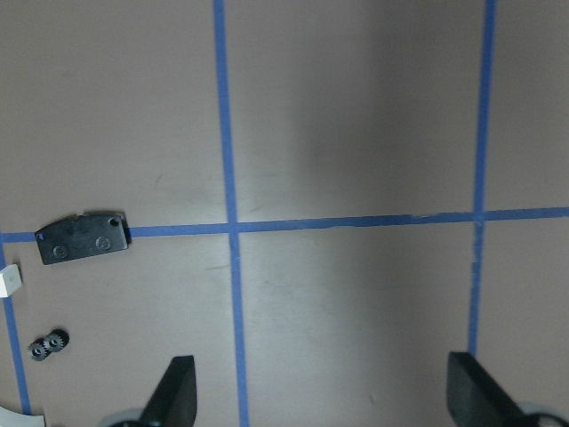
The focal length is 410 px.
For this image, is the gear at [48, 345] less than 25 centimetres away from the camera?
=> No
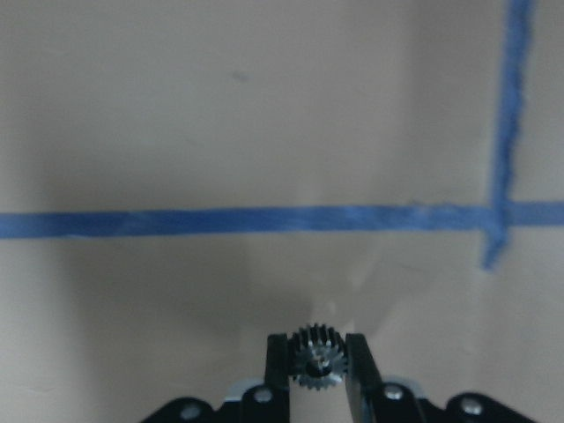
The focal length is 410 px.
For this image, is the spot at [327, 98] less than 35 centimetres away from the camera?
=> Yes
